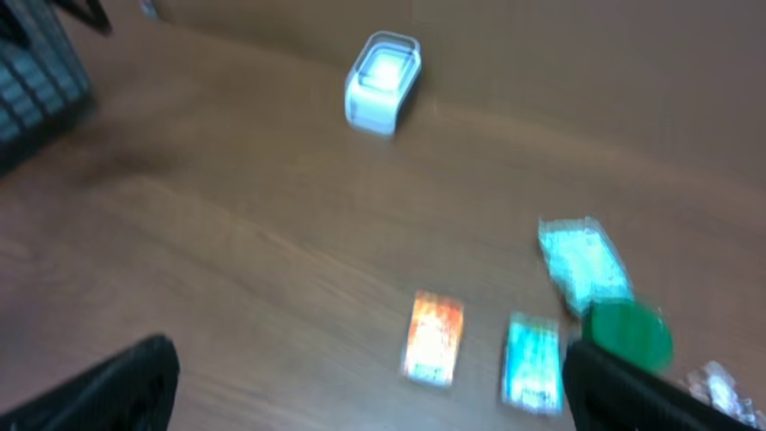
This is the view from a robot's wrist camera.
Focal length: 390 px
Camera-to-teal packet @ 587,268 range? Round it. That's 43 cm.
How much lateral travel brings the tool tip in line with the green packet @ 533,388? Round it. Just about 14 cm right.
Teleop check: in the wrist view, should I jog up or down to line up with the green packet @ 533,388, and how far? Round it. I'd say 22 cm down.
Relative to the gripper, how far over to the left or right is the orange packet @ 432,346? Round it. For the orange packet @ 432,346: 5 cm right.
